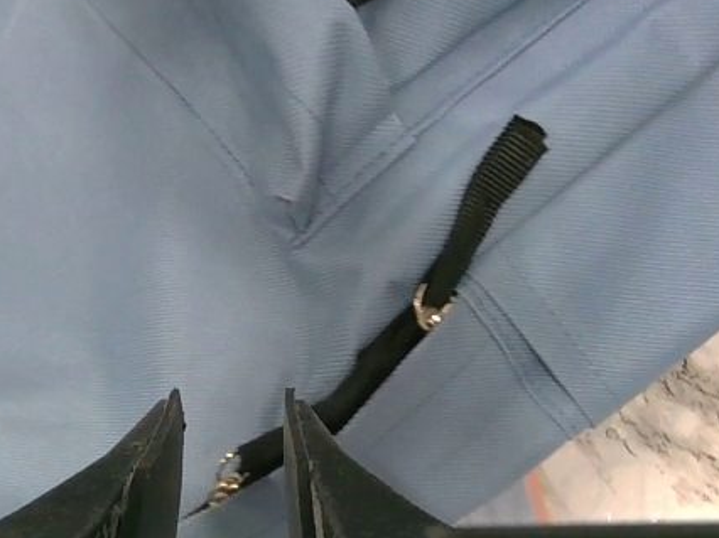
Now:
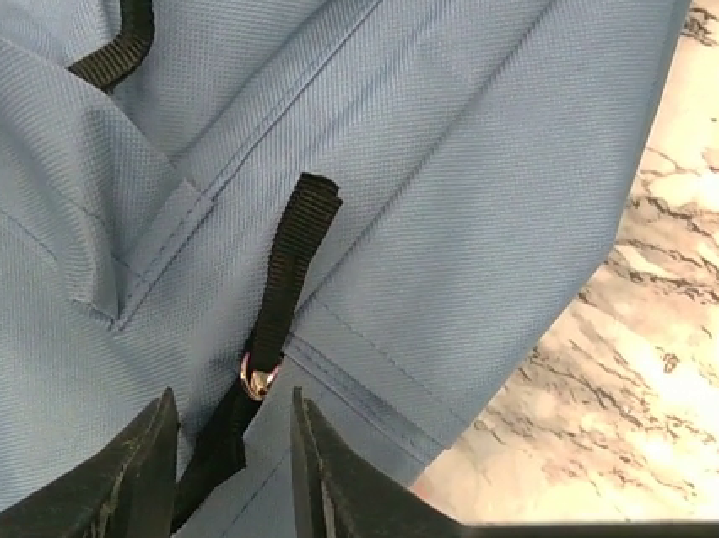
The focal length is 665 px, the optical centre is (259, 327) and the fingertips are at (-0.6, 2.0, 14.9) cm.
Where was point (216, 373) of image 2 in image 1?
[389, 297]
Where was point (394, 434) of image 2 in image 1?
[544, 399]
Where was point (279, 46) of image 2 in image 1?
[508, 6]
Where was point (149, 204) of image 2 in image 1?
[361, 127]
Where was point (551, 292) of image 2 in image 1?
out of view
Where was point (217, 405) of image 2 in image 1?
[384, 328]
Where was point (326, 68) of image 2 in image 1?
[550, 33]
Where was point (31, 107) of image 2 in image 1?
[283, 9]
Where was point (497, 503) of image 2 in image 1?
[617, 515]
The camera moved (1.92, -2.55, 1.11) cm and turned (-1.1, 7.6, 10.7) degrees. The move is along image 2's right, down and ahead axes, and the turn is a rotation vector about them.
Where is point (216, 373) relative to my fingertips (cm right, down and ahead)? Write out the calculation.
In image 1: (389, 297)
Lens distortion: small
Corrected for the turn = (389, 297) rotated by (1.1, -7.6, -10.7) degrees = (291, 270)
Shift in y = 270 − 373 = -103 px
Pixels from centre = 270 − 327 = -57 px
Depth = (focal length × move down − pixels from centre × move ahead) ÷ shift = (665 × (-2.55) − (-57) × 1.11) ÷ (-103) = (-1695.75 − (-63.27)) ÷ (-103) = -1632.48 ÷ (-103) = 15.8 cm
Right of the camera = (x − centre x) × depth ÷ focal length = (216 − 259) × 15.8 ÷ 665 = -1.0 cm
Down from the camera = (y − centre y) × depth ÷ focal length = (373 − 327) × 15.8 ÷ 665 = 1.1 cm
From the fingertips = (right, down, depth) − fingertips = (-1.0, 1.1, 15.8) − (-0.6, 2.0, 14.9) = (-0.4, -0.9, 0.9) cm
Would closing now pinch that exact spot? maybe
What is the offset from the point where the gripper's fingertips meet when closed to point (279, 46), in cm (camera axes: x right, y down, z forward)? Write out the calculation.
In image 1: (508, 6)
Lens distortion: small
Corrected for the turn = (508, 6) rotated by (1.1, -7.6, -10.7) degrees = (352, -30)
Shift in y = -30 − 46 = -76 px
Pixels from centre = -30 − 327 = -357 px
Depth = (focal length × move down − pixels from centre × move ahead) ÷ shift = (665 × (-2.55) − (-357) × 1.11) ÷ (-76) = (-1695.75 − (-396.27)) ÷ (-76) = -1299.48 ÷ (-76) = 17.1 cm
Right of the camera = (x − centre x) × depth ÷ focal length = (279 − 259) × 17.1 ÷ 665 = 0.5 cm
Down from the camera = (y − centre y) × depth ÷ focal length = (46 − 327) × 17.1 ÷ 665 = -7.2 cm
From the fingertips = (right, down, depth) − fingertips = (0.5, -7.2, 17.1) − (-0.6, 2.0, 14.9) = (1.1, -9.2, 2.2) cm
Would closing now pinch that exact spot? no
